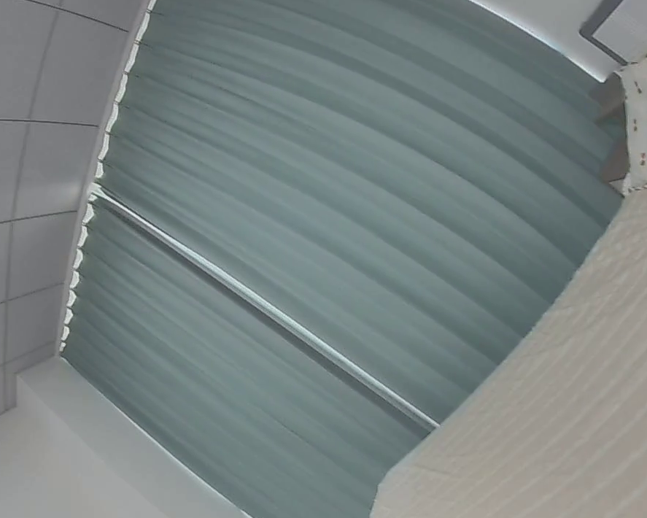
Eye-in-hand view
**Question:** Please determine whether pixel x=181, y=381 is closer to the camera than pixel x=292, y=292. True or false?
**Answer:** false

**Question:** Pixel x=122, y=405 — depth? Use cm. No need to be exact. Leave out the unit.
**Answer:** 261

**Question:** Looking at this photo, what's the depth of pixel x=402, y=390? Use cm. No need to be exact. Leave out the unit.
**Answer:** 194

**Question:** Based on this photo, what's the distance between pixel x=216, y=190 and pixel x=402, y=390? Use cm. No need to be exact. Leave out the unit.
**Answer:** 148

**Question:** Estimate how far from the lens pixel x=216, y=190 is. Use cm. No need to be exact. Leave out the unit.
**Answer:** 207

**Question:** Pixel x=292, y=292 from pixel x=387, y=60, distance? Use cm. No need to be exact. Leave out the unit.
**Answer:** 124

